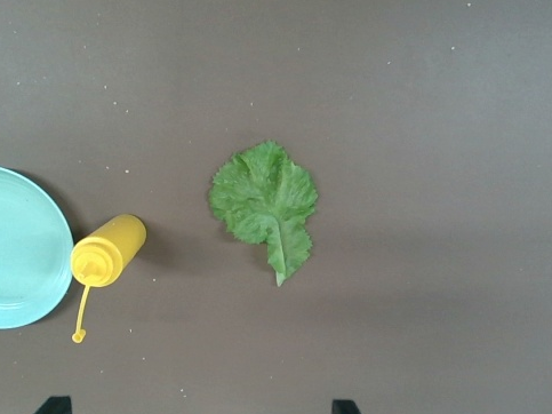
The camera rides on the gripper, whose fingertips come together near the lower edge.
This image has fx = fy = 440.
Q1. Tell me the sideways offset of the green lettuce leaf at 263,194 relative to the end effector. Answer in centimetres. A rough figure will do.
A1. Right 5 cm

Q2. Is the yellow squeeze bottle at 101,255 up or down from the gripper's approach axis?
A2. Up

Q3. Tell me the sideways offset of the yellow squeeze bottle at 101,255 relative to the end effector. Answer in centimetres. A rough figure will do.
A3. Left 10 cm

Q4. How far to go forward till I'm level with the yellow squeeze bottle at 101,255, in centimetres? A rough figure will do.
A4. 23 cm

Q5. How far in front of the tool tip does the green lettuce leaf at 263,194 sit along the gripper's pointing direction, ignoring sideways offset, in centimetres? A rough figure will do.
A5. 37 cm

